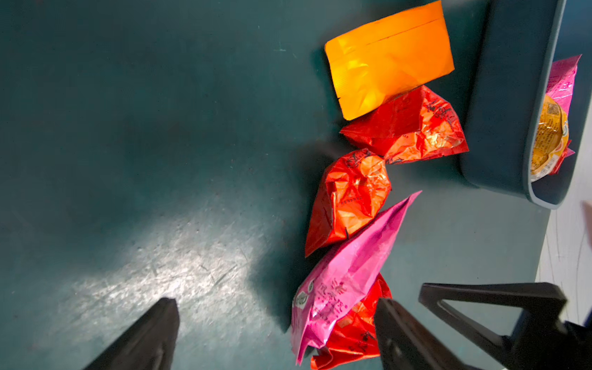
Operator: Tell me the distance from the viewpoint to the surface at (183, 200). Measure in inches. Leave out the unit.
Robot: 5.3
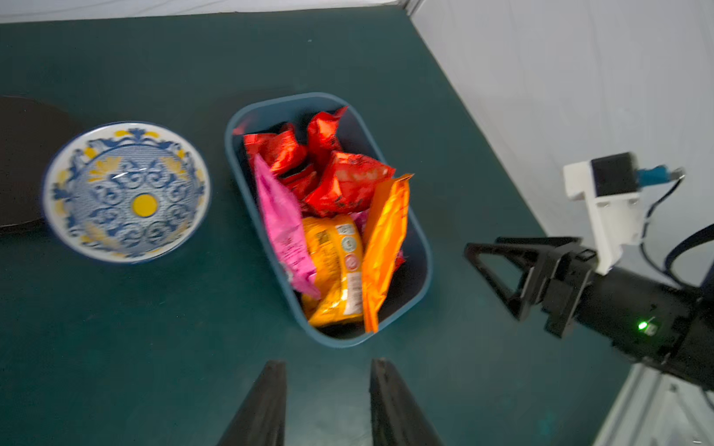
Operator: Tell me the distance from the viewpoint to the surface at (143, 50). Measure in inches. Leave out the unit.
Robot: 12.6
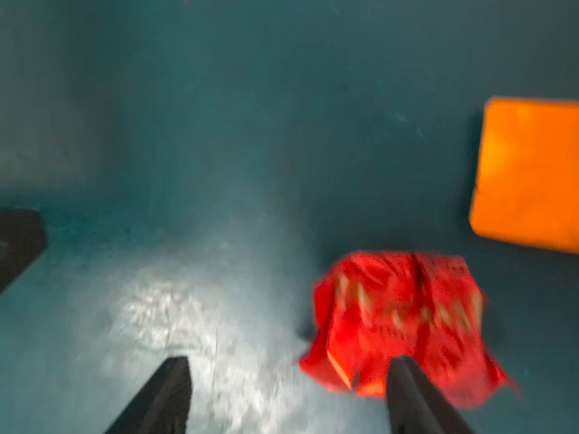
Operator: Tell me the distance from the viewpoint to the surface at (433, 114). Measure in inches. Leave out the unit.
Robot: 6.9
